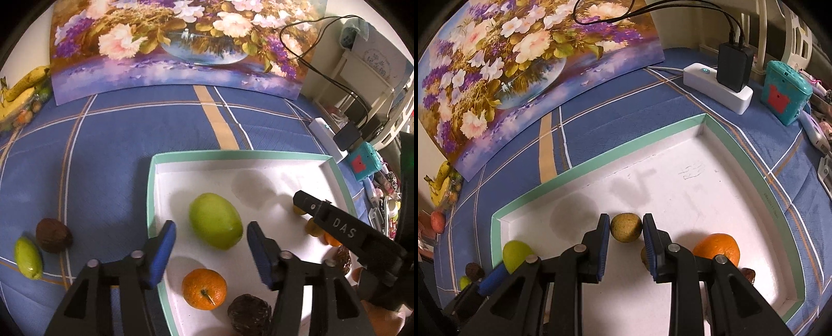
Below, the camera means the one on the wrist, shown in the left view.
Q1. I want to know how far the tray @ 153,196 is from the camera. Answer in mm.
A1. 127 mm

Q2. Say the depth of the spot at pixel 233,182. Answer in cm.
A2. 17.8 cm

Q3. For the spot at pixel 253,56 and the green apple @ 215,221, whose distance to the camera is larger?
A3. the spot at pixel 253,56

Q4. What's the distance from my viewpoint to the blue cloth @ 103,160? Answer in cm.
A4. 15.3 cm

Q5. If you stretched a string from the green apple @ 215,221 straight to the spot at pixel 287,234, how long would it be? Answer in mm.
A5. 103 mm

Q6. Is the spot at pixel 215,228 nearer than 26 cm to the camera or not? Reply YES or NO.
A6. YES

